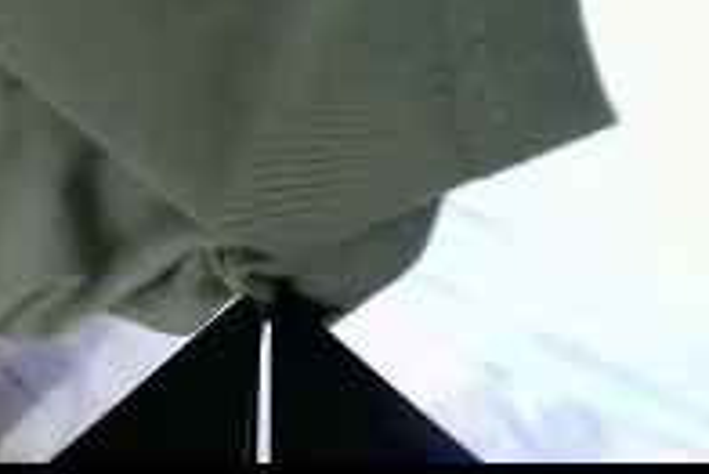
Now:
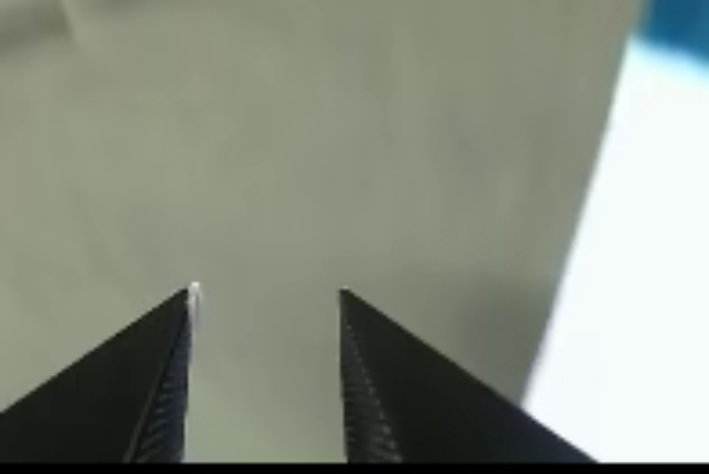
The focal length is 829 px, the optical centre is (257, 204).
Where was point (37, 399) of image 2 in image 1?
on the gripper
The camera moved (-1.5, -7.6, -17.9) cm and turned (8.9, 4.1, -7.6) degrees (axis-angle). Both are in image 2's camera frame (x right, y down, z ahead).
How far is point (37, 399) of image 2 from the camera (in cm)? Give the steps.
In image 1: it moves with the camera, so can't triangulate
Depth ≈ 15.9 cm
